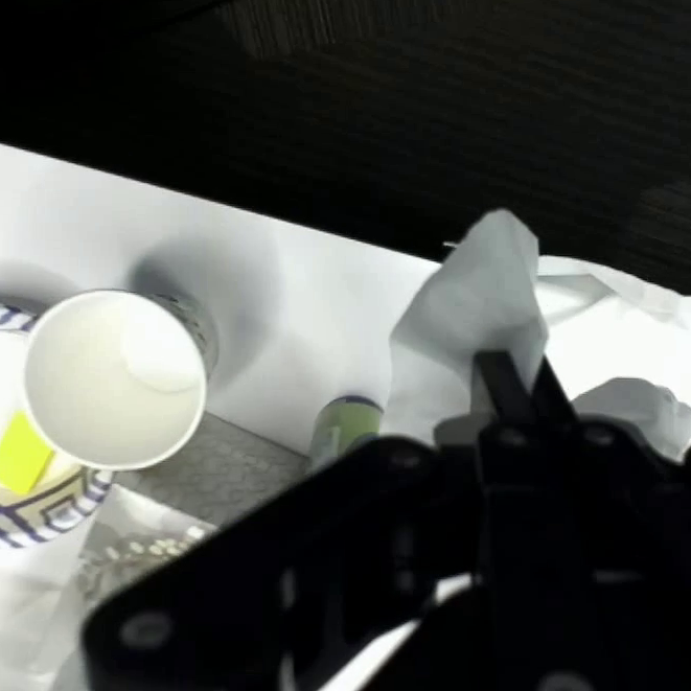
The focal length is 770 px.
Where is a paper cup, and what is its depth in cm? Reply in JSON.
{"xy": [118, 363], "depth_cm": 38.4}
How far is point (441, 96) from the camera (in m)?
1.23
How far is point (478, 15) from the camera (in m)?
1.20
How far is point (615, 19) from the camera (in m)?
1.20
